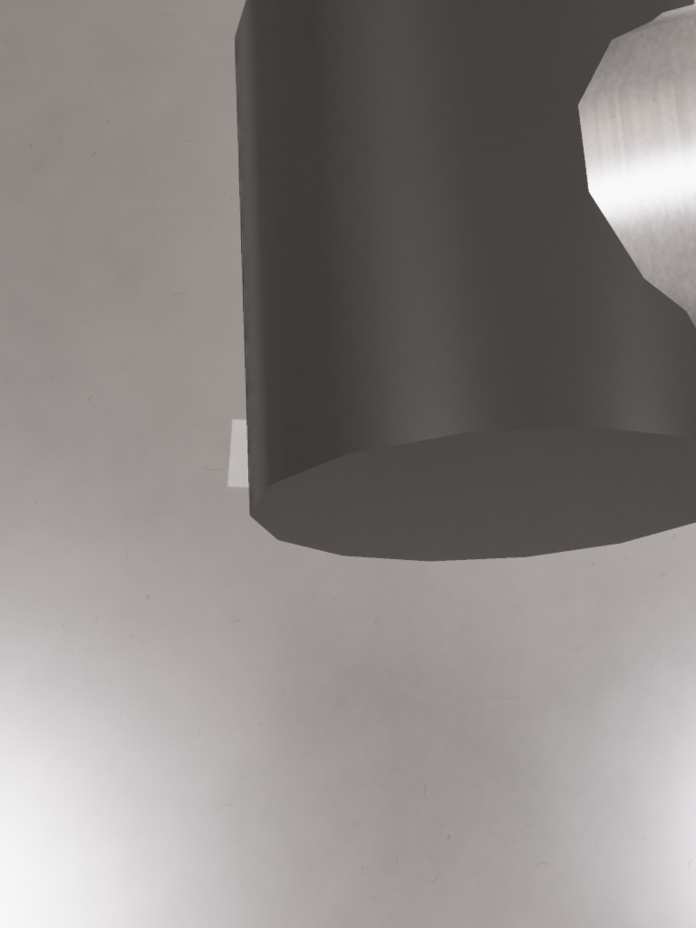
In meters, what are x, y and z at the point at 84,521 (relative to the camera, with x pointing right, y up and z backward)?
(-0.148, -0.032, -0.867)

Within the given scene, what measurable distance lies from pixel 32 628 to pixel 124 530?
74 millimetres

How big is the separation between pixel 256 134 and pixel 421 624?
548 mm

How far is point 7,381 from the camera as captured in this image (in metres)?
0.891

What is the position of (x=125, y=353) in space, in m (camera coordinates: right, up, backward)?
(-0.129, 0.064, -0.896)

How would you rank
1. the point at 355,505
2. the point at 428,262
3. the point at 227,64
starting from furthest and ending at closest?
the point at 227,64
the point at 355,505
the point at 428,262

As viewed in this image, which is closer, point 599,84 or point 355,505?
point 599,84

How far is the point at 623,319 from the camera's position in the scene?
0.953ft

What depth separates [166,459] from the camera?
87.8 cm

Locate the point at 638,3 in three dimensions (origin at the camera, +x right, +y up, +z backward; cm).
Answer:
(5.9, 9.4, -31.6)

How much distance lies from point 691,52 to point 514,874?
1.953ft

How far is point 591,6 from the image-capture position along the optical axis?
31.0 centimetres

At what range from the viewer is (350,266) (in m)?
0.299

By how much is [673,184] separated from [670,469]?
5.8 centimetres

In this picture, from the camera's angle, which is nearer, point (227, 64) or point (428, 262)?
point (428, 262)

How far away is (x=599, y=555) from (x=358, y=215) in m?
0.587

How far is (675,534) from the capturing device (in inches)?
34.09

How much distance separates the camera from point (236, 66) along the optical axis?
35.7 centimetres

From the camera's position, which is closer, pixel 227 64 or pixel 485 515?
pixel 485 515

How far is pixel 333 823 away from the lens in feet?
2.693

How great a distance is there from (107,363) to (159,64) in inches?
7.75

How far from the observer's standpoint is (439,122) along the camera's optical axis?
0.298 m

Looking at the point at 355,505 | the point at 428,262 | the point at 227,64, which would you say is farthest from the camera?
the point at 227,64
